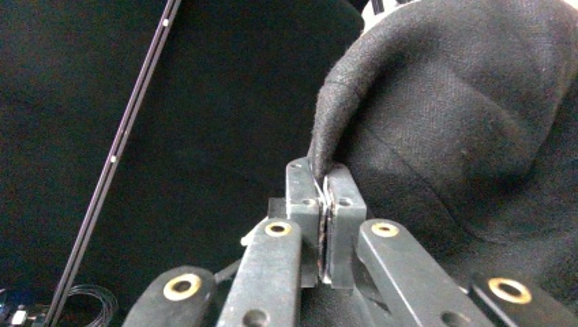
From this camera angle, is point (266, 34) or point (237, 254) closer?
point (266, 34)

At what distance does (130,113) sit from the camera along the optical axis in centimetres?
105.6

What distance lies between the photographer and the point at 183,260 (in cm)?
129.0

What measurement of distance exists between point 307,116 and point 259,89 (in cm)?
25.6

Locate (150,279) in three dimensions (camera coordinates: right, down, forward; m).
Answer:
(-0.588, 0.499, 1.258)

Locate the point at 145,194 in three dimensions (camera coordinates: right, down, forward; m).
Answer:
(-0.563, 0.122, 1.162)

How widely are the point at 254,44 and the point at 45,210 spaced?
979 mm

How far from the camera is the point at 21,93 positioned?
93.7 centimetres

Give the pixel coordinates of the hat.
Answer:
(462, 116)

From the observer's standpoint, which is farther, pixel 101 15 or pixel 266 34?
pixel 266 34

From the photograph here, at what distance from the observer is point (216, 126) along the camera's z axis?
1.22 metres

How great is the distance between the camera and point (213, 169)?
124.7 centimetres

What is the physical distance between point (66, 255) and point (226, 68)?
924mm

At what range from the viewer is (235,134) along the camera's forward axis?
4.106ft

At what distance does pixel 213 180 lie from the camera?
125.7cm

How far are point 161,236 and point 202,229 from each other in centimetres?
16.5

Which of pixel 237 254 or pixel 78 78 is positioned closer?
pixel 78 78

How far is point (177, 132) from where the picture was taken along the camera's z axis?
1161 millimetres
